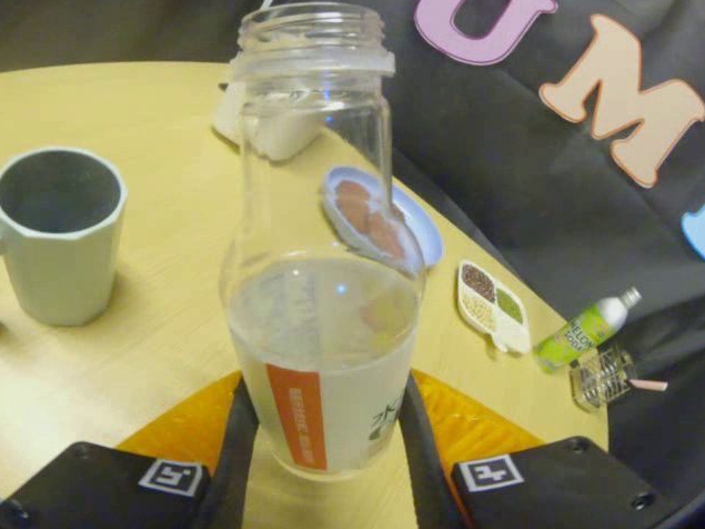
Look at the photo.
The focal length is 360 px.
### Find the depth of the surface at (141,229). In millimetres, please. Tell me briefly.
The surface at (141,229) sits about 288 millimetres away.

### I need to know: is the surface at (281,61) over 30 millimetres from the camera? Return a boolean.
true

### Compute the depth of the surface at (73,23) in camera coordinates. In millimetres, please. Tell me briefly.
About 355 millimetres from the camera.

### How far off is the surface at (447,91) from the surface at (292,409)? In millimetres, please. Tell me briefly.
About 834 millimetres apart.

### Which object, the surface at (168,351) or the surface at (294,420), has more distance to the camera? Tell me briefly.
the surface at (168,351)

### Relative to the camera, is the surface at (447,91) nearer than the surface at (292,409)? Return a boolean.
false

### What distance is there between the surface at (141,229) and the surface at (168,351)? In millimetres, please. Tell me briefly.
Roughly 138 millimetres.

